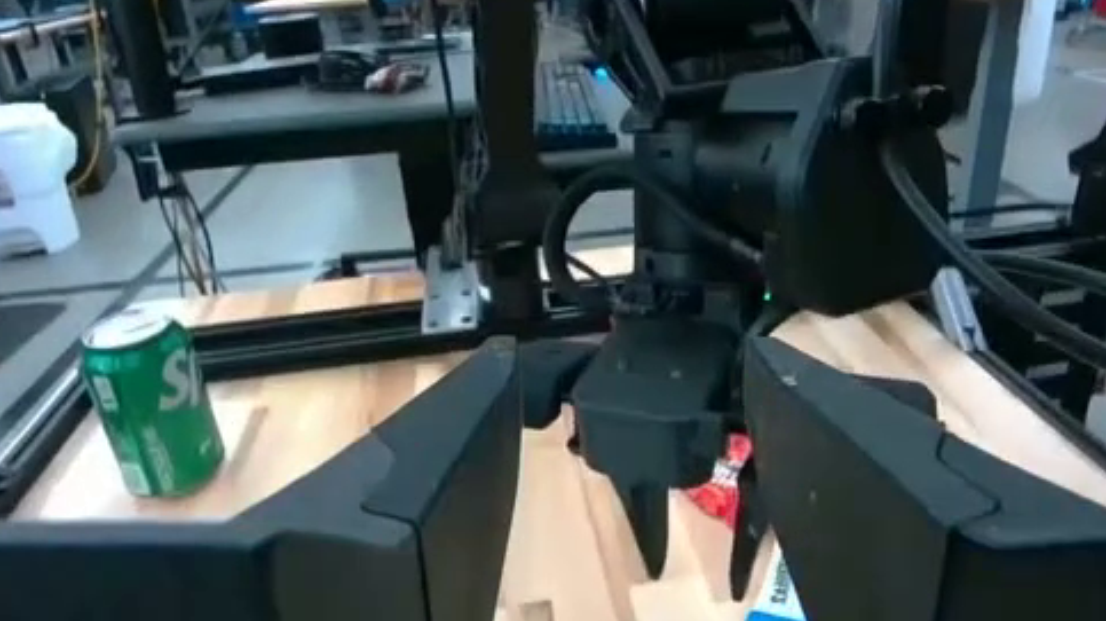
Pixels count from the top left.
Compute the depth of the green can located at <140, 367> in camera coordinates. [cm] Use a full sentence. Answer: Along the camera's viewing axis, the green can located at <140, 367> is 46.7 centimetres out.
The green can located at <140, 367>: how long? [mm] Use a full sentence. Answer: The true length of the green can located at <140, 367>, not its pixel size, is 131 millimetres.
